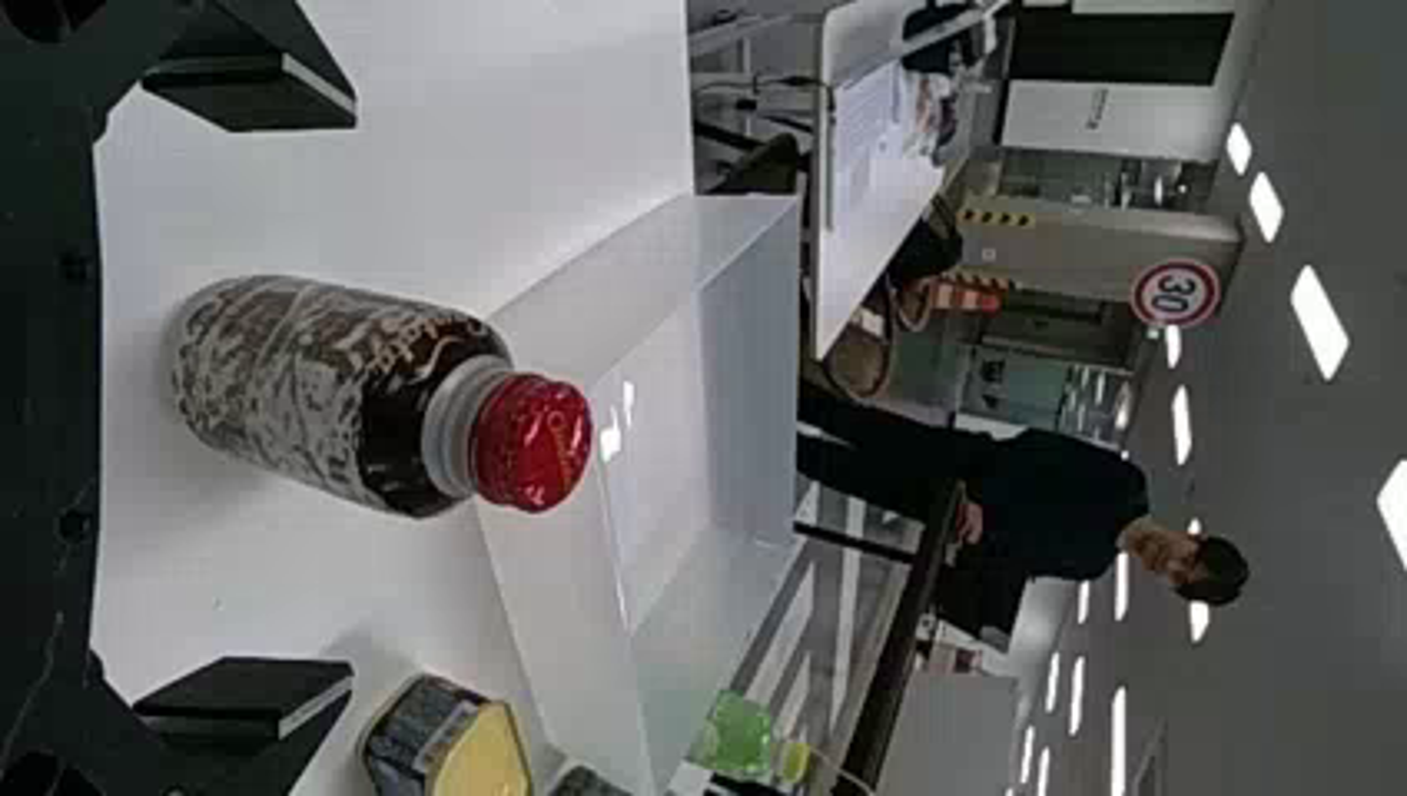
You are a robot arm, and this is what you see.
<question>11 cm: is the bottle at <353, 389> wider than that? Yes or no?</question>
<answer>no</answer>
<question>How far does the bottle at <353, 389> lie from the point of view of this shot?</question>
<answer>It's 0.191 m away.</answer>
